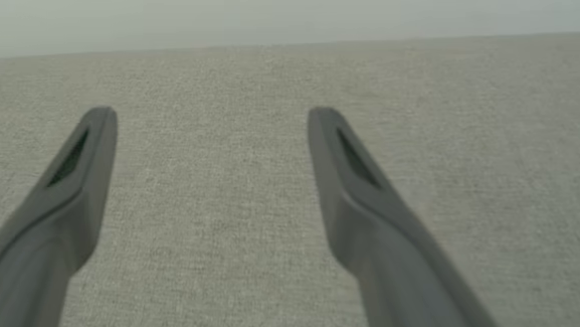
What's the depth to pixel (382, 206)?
Approx. 84 mm.

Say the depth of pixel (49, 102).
Approx. 381 mm.

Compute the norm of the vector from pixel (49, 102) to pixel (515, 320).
Approx. 346 mm.

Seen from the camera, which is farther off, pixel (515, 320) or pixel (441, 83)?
Pixel (441, 83).

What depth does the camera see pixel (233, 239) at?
Approx. 269 mm.

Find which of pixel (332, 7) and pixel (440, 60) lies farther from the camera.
Pixel (332, 7).

